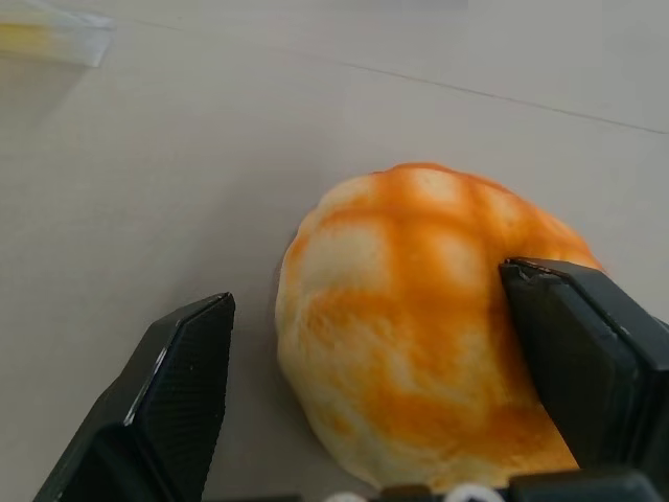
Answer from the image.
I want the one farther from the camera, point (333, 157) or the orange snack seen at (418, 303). point (333, 157)
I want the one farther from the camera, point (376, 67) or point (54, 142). point (376, 67)
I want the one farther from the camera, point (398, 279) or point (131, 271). point (131, 271)
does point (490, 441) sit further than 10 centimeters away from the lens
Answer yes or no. no
